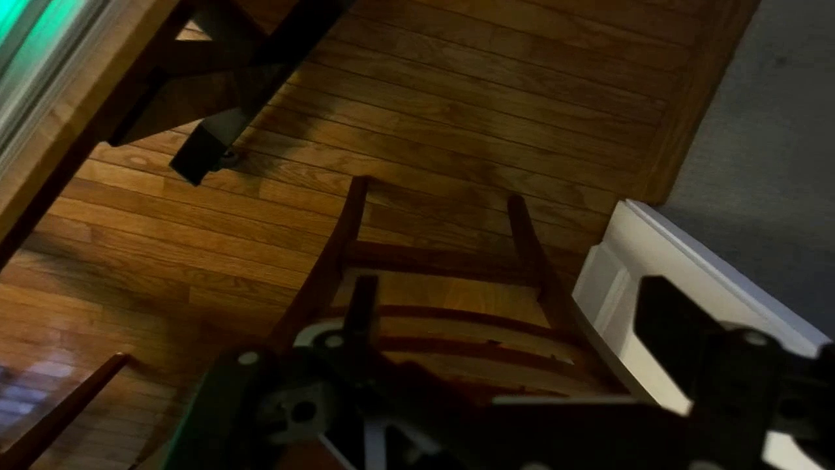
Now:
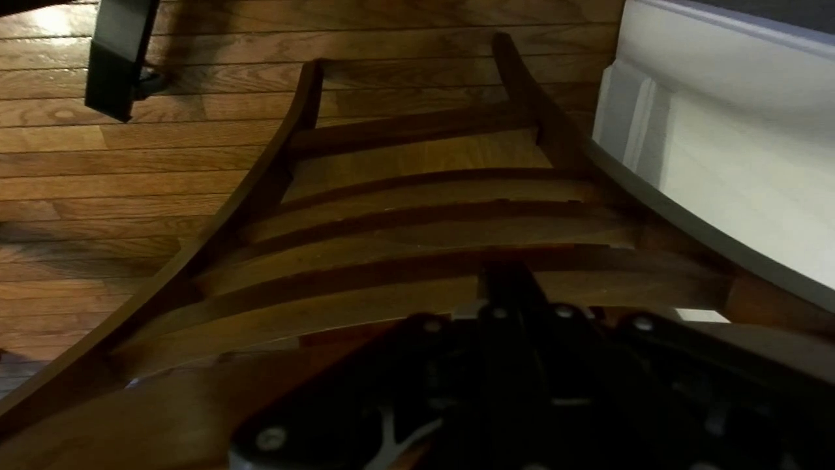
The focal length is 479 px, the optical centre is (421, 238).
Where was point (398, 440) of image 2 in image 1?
on the gripper
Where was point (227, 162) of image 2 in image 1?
[261, 236]
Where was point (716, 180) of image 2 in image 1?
hidden
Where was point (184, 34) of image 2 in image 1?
[266, 129]
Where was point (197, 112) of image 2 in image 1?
[252, 189]
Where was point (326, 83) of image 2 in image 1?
[368, 197]
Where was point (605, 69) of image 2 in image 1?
[592, 246]
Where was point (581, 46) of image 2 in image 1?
[577, 224]
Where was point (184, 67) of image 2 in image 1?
[256, 153]
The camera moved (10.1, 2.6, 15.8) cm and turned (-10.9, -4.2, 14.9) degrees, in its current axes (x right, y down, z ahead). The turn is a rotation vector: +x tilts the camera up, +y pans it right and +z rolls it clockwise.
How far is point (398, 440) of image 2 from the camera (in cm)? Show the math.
In image 1: it moves with the camera, so can't triangulate
Estimated depth: about 11.0 cm
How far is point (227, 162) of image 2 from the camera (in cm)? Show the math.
In image 1: (261, 236)
Lens distortion: small
With the camera's turn undone = (261, 236) rotated by (10.9, 4.2, -14.9) degrees = (290, 182)
Shift in x = 290 - 227 = 63 px
Pixels from centre = 290 - 421 = -131 px
Depth = (focal length * move right - pixels from centre * move ahead) / shift = (479 * 10.1 - (-131) * 15.8) / 63 = (4837.9 - (-2069.8)) / 63 = 6907.7 / 63 = 109.6 cm
